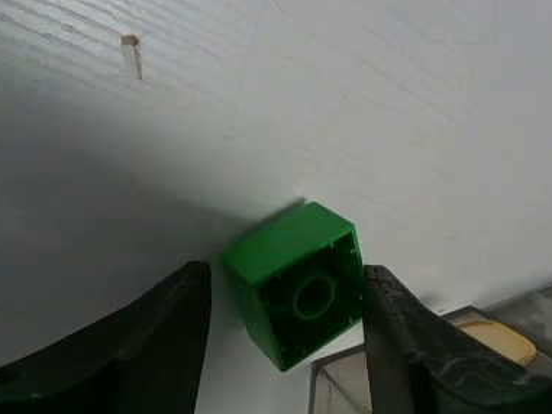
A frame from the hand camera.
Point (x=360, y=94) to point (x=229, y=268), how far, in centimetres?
about 6.2 cm

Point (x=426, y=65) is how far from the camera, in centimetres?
about 17.1 cm

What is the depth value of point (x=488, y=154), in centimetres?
about 20.0 cm

